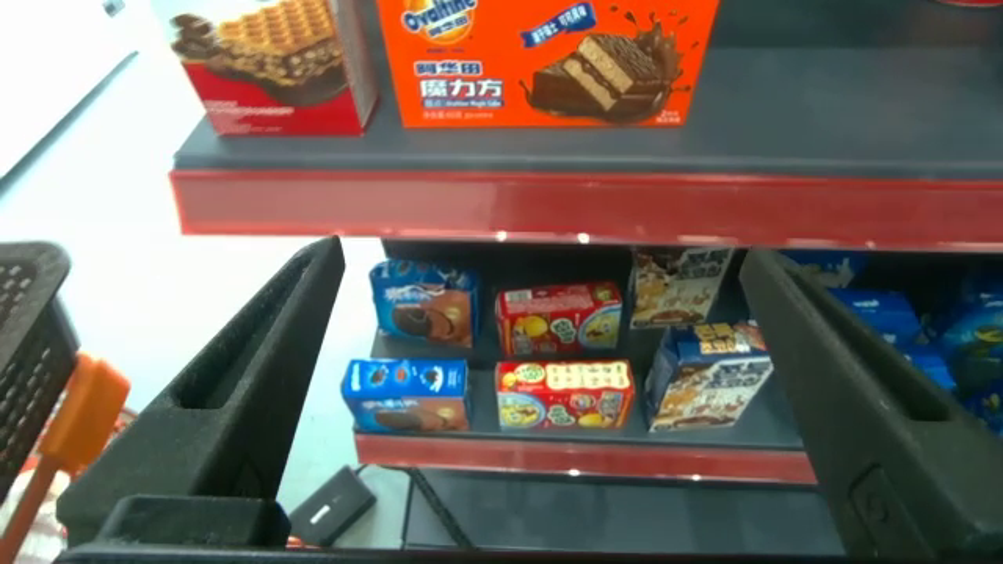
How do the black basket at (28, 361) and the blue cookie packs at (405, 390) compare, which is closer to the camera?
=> The black basket is nearer the lens.
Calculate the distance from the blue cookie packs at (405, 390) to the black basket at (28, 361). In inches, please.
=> 12.2 inches or so.
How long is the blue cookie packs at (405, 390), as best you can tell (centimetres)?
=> 13.2 centimetres, roughly.
